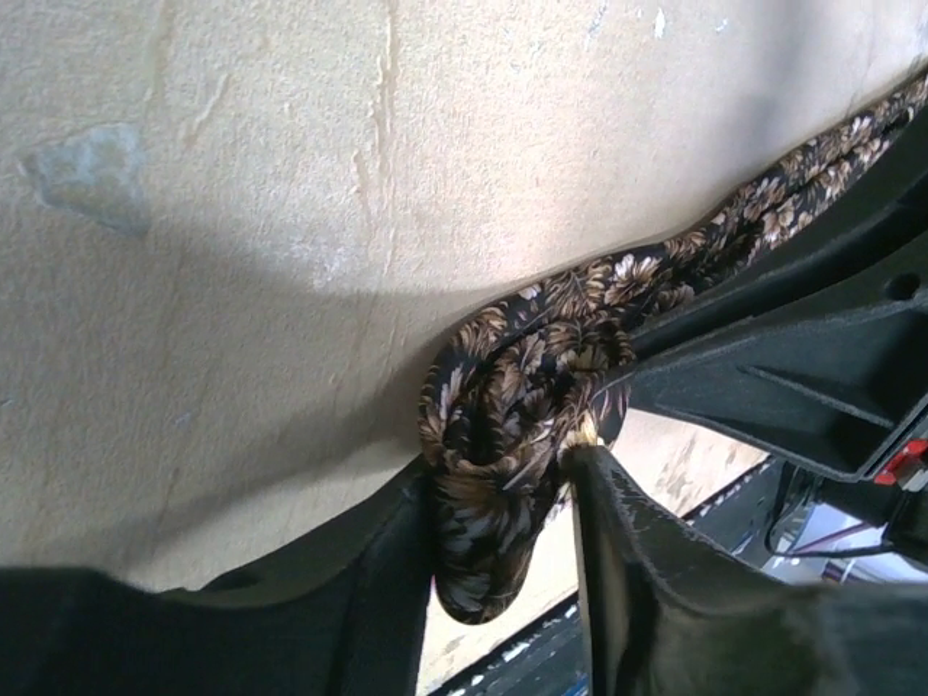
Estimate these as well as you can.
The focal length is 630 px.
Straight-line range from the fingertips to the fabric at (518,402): 1.7 cm.
